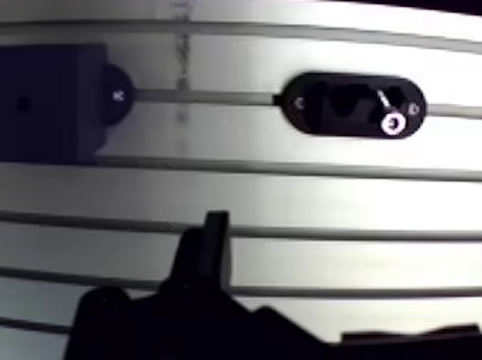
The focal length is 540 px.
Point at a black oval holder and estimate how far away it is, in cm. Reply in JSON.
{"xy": [354, 106], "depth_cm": 35.4}
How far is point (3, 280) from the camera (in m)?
0.412
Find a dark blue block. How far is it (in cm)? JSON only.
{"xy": [33, 103], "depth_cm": 31.3}
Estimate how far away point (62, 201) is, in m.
0.399
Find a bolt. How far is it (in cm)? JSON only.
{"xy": [391, 117], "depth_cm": 34.3}
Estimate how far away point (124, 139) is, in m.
0.389
